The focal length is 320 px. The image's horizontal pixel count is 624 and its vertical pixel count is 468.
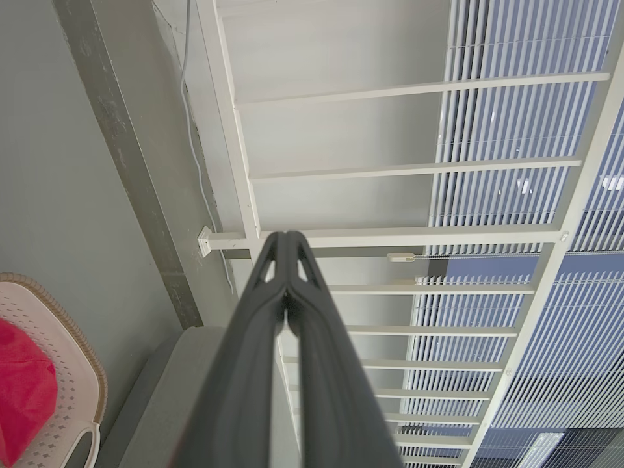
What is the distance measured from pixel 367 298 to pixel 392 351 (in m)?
0.253

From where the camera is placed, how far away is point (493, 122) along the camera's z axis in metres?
0.805

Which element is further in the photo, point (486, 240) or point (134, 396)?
point (486, 240)

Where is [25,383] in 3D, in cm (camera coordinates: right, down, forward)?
(-35.4, 18.8, 34.6)

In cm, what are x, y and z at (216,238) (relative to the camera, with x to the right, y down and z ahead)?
(-28.6, 1.4, 92.3)

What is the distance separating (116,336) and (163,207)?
0.302 metres

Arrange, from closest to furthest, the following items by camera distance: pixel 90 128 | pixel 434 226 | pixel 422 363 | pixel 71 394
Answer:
pixel 71 394 < pixel 90 128 < pixel 434 226 < pixel 422 363

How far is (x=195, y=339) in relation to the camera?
71.5cm

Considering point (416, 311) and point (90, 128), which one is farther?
point (416, 311)

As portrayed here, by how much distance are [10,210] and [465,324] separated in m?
1.269

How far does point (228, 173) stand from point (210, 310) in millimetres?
454

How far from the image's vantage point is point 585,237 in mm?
1052

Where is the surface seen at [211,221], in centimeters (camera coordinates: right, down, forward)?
(-32.9, -4.0, 101.2)

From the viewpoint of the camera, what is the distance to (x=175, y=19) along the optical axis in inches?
29.58

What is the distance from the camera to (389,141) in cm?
99.3

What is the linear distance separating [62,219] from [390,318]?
1.123 metres

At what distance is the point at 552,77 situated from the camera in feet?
2.257

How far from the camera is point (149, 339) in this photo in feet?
2.508

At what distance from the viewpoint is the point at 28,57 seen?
435 millimetres

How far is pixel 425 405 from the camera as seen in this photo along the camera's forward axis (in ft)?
4.486

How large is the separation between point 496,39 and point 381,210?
1.845 ft

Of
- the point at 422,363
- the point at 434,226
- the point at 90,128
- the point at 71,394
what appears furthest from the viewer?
the point at 422,363

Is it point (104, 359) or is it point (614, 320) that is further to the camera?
point (614, 320)
